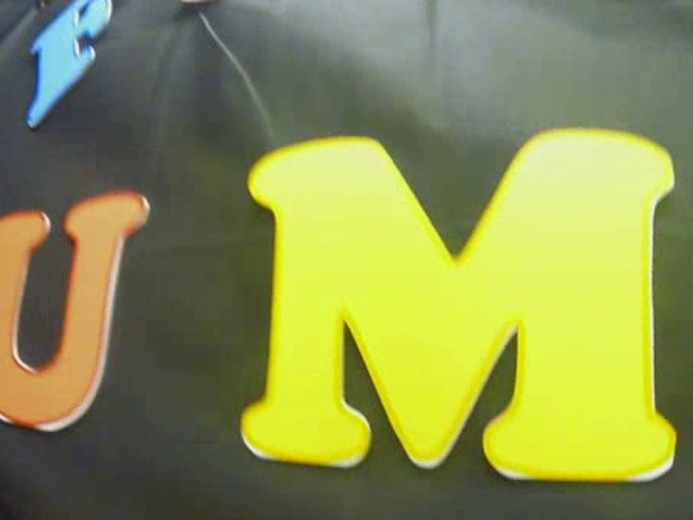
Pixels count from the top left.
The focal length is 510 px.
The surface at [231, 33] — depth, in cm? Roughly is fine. 53 cm
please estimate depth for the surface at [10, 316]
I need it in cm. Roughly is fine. 49 cm
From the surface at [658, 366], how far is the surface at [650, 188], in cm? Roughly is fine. 16 cm
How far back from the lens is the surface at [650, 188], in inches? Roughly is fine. 13 in
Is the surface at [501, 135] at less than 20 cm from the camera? nope
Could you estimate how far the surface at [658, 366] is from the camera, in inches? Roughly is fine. 12 in
